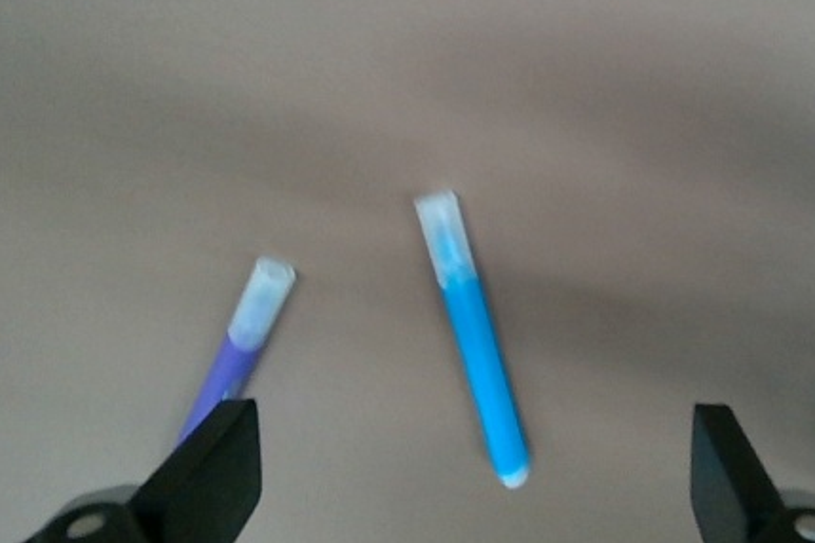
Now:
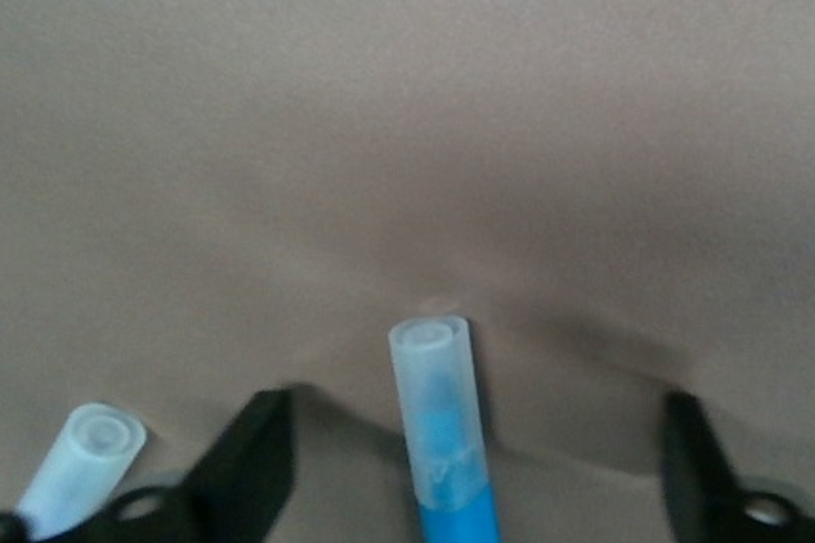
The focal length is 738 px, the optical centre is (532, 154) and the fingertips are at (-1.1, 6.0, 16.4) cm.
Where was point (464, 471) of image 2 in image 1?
[461, 268]
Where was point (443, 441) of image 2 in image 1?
[449, 255]
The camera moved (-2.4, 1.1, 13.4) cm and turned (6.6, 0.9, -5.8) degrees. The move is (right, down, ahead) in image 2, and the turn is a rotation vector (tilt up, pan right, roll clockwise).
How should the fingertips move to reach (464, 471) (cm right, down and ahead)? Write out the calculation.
In image 1: (461, 268)
Lens distortion: small
Corrected for the turn = (461, 268) rotated by (-6.6, -0.9, 5.8) degrees = (432, 348)
Disparity in y = 348 − 471 = -123 px
Pixels from centre = 348 − 154 = 194 px
Depth = (focal length × move down − pixels from centre × move ahead) / disparity = (738 × 1.1 − 194 × 13.4) / (-123) = (811.8 − 2599.6) / (-123) = -1787.8 / (-123) = 14.5 cm
Right of the camera = (x − centre x) × depth / focal length = (464 − 532) × 14.5 / 738 = -1.3 cm
Down from the camera = (y − centre y) × depth / focal length = (471 − 154) × 14.5 / 738 = 6.2 cm
From the fingertips = (right, down, depth) − fingertips = (-1.3, 6.2, 14.5) − (-1.1, 6.0, 16.4) = (-0.2, 0.2, -1.9) cm
Would the fingertips close on that exact spot? yes
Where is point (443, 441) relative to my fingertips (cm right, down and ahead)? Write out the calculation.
In image 1: (449, 255)
Lens distortion: small
Corrected for the turn = (449, 255) rotated by (-6.6, -0.9, 5.8) degrees = (421, 334)
Disparity in y = 334 − 441 = -107 px
Pixels from centre = 334 − 154 = 180 px
Depth = (focal length × move down − pixels from centre × move ahead) / disparity = (738 × 1.1 − 180 × 13.4) / (-107) = (811.8 − 2412) / (-107) = -1600.2 / (-107) = 15.0 cm
Right of the camera = (x − centre x) × depth / focal length = (443 − 532) × 15.0 / 738 = -1.8 cm
Down from the camera = (y − centre y) × depth / focal length = (441 − 154) × 15.0 / 738 = 5.8 cm
From the fingertips = (right, down, depth) − fingertips = (-1.8, 5.8, 15.0) − (-1.1, 6.0, 16.4) = (-0.7, -0.2, -1.4) cm
Would the fingertips close on that exact spot? yes
